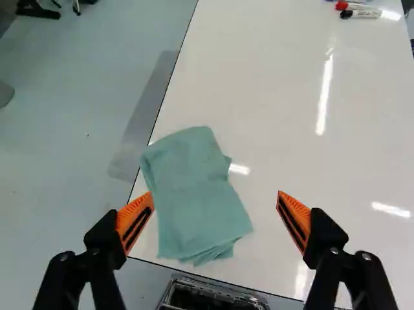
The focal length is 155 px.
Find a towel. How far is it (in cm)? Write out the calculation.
Pixel: (194, 199)
Edges: (175, 132), (209, 260)
Size in pixels = sqrt((209 - 175)^2 + (260 - 132)^2) = 132 px
True size ≈ 23.2 cm
Distance = focal length * true size / size in pixels = 155 * 23.2 / 132 = 27.2 cm
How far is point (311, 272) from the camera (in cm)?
26.9
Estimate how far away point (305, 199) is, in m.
0.300
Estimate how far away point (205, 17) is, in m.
0.413
